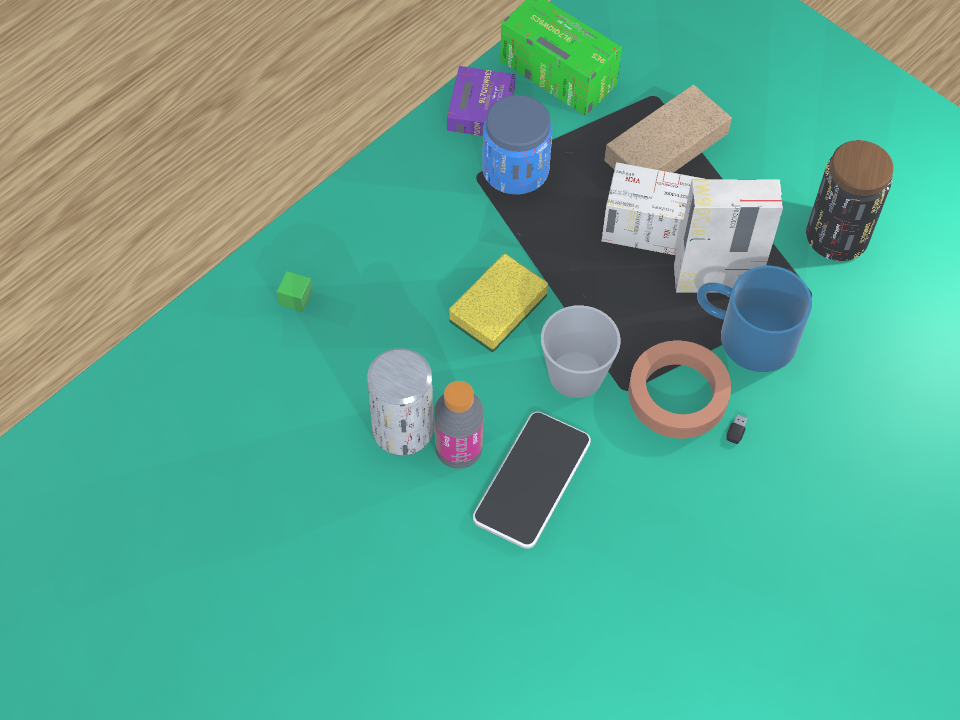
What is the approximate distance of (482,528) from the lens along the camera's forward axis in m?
1.718

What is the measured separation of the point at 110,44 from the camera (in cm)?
311.0

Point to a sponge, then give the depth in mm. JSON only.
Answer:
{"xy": [498, 302], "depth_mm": 1827}

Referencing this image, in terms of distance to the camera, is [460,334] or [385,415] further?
[460,334]

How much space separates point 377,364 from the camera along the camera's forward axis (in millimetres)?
1676

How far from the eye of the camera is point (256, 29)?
313.4 centimetres

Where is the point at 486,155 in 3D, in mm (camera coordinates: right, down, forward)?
(8, -237, 1898)

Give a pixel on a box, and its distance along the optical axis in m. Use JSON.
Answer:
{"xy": [560, 54], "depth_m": 1.952}

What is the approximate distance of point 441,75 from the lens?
308.2cm

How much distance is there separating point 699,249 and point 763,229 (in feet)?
0.245

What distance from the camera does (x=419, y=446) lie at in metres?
1.751

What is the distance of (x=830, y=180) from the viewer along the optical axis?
1.797m

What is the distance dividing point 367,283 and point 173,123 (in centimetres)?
127.5

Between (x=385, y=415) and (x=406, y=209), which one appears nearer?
(x=385, y=415)

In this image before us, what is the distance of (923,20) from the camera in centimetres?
316.6

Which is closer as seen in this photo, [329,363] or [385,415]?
[385,415]

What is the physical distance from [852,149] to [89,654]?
38.23 inches

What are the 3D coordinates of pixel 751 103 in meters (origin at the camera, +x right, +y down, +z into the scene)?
(0.333, -0.315, 2.009)

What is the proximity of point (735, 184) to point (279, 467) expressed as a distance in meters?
0.572
